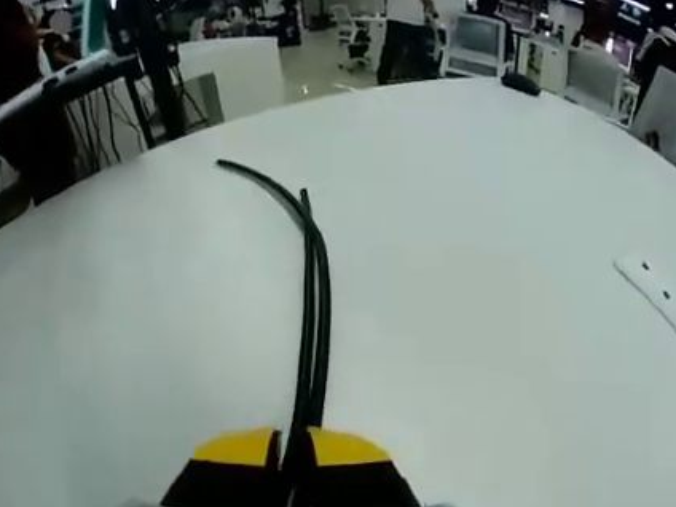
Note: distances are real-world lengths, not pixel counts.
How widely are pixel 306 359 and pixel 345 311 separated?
4.0cm

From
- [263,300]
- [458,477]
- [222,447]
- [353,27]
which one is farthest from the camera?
[353,27]

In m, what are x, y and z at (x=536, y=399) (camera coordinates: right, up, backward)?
(0.106, -0.072, -0.141)

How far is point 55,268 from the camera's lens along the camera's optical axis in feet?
0.73

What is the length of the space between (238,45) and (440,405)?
1.83 m

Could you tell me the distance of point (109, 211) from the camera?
0.28m

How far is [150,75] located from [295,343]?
0.47 m

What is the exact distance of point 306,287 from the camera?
19.2cm

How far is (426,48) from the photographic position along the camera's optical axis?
2.86 meters

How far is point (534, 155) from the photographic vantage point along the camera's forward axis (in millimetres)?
356

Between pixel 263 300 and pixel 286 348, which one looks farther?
pixel 263 300

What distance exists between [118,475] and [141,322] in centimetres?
9.8

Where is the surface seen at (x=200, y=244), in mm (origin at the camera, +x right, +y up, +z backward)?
(-101, 8, -234)

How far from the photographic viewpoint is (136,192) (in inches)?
11.98

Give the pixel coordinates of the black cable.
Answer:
[311, 281]

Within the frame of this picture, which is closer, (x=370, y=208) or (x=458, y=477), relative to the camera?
(x=458, y=477)

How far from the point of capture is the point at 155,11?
35.2 cm

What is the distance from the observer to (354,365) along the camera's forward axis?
0.16 meters
